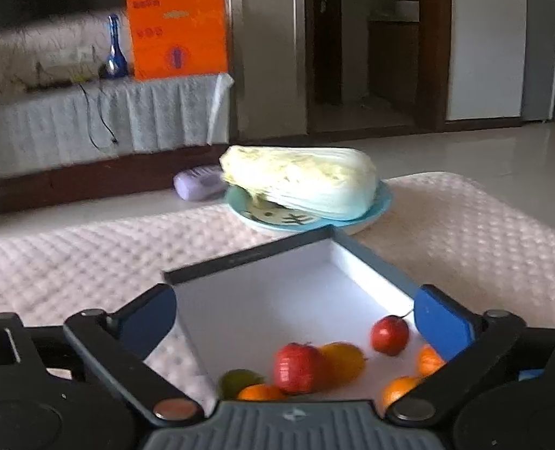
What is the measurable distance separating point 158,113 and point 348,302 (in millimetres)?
1486

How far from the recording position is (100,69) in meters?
1.75

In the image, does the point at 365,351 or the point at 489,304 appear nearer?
the point at 365,351

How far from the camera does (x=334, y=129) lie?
260.1 cm

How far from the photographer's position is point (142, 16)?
1.42 metres

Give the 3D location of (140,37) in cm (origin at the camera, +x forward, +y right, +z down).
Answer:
(146.7, -57.6, -76.2)

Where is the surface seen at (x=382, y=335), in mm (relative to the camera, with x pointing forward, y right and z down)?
(280, 75, 82)

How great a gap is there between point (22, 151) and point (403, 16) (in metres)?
2.76

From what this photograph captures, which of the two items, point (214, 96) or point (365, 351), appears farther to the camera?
point (214, 96)

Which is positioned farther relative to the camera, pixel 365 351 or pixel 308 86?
pixel 308 86

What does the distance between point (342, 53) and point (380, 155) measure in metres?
1.47

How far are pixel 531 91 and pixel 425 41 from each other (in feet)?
3.52

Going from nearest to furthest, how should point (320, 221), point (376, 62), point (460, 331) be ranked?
point (460, 331), point (320, 221), point (376, 62)

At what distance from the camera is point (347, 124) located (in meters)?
2.68

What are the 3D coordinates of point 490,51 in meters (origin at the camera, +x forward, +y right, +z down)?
(2.363, 1.502, -1.207)

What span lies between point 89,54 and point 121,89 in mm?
495

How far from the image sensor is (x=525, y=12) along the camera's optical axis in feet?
7.47

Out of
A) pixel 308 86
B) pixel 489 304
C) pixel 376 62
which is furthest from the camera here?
pixel 376 62

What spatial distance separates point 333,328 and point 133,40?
1.56 meters

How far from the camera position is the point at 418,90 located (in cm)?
266.4

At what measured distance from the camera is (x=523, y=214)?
1.553 ft

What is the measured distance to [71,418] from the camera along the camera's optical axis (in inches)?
2.18

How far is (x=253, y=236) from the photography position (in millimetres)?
474
